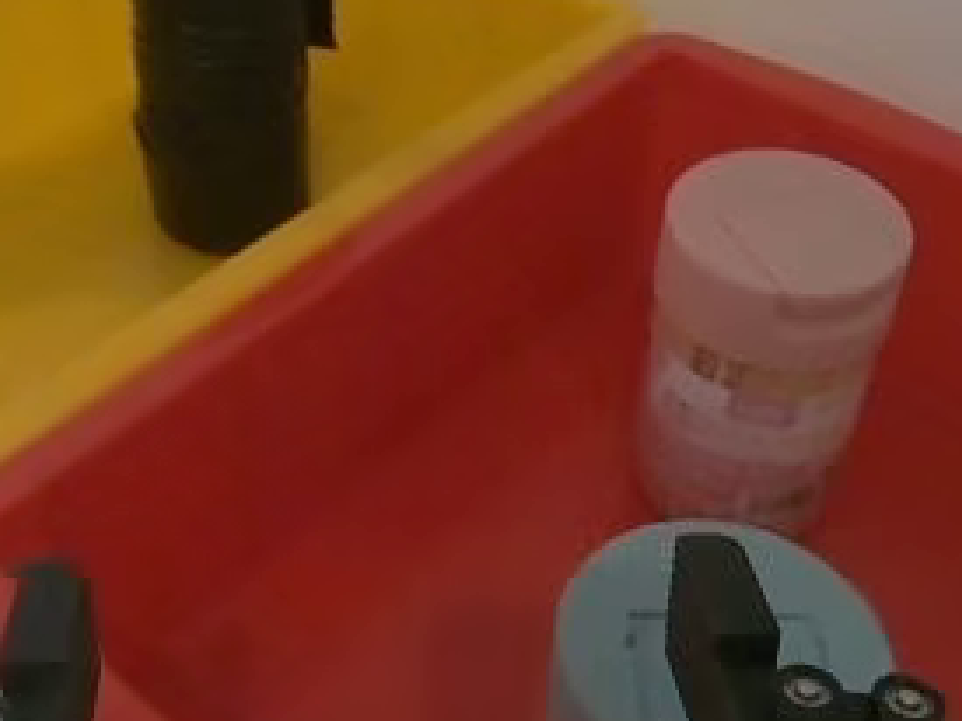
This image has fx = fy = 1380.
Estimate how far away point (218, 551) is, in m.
0.298
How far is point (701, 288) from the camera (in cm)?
27.0
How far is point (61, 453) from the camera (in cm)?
25.2
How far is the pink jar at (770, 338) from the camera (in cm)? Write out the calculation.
True span ≈ 4.3 cm
Edge pixels: (656, 324), (875, 351)
Span in the image = √((875 − 656)² + (351 − 324)²) = 221 px
Distance = focal length × true span / span in the image = 1380 × 4.3 / 221 = 26.9 cm
